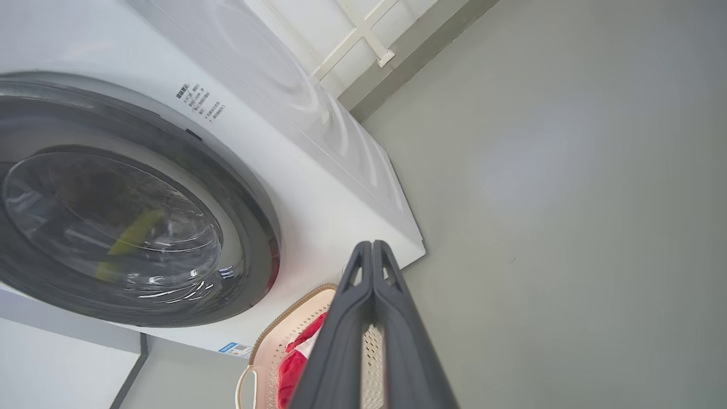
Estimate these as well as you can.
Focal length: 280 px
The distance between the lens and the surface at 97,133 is 279 mm.
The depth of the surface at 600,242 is 360 mm.
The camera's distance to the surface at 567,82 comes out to 533 mm.
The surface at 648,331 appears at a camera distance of 283 mm.
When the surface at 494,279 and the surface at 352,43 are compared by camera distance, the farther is the surface at 352,43.
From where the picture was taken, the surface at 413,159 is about 743 mm away.
